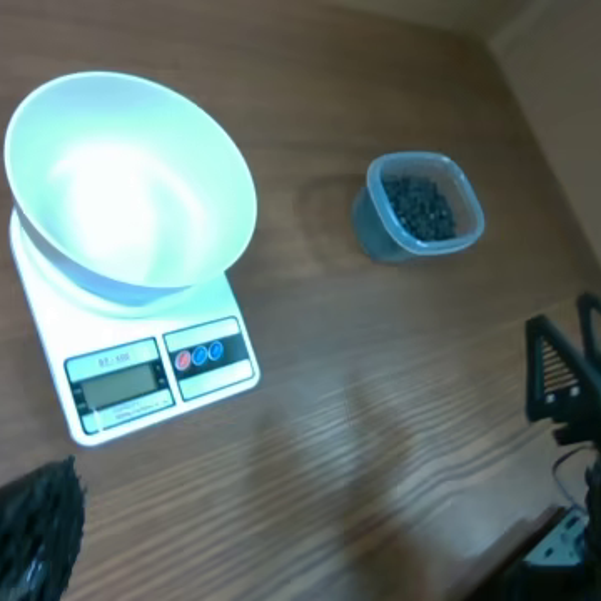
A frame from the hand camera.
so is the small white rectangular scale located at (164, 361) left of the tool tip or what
Yes
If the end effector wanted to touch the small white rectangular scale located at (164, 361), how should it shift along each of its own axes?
Left 13.7 cm, down 15.1 cm, forward 28.0 cm
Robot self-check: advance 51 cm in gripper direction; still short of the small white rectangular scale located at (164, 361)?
No
